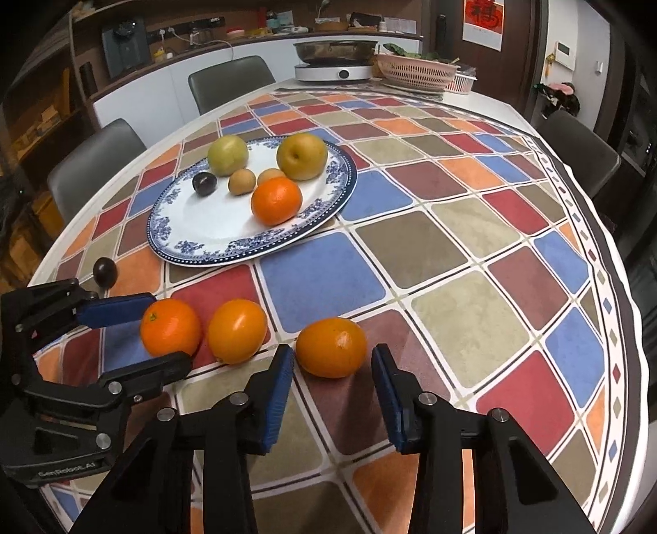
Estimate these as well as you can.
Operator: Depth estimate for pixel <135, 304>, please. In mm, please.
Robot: It's 125 millimeters away.
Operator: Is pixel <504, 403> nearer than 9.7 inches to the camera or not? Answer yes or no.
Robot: yes
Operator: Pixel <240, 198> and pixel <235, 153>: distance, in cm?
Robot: I get 6.3 centimeters.
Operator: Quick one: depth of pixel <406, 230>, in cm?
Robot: About 19.2 centimeters.
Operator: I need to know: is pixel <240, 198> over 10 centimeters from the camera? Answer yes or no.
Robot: yes
